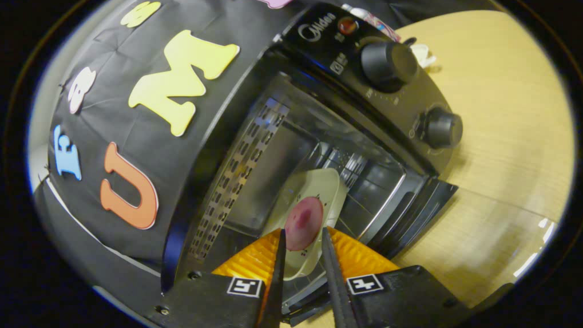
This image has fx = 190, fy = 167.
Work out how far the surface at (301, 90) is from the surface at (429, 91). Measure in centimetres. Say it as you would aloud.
ten centimetres
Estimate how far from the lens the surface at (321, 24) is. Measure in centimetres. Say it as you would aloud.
seven centimetres
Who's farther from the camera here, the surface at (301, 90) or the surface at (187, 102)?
the surface at (187, 102)
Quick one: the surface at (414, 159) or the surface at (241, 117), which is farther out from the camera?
the surface at (414, 159)
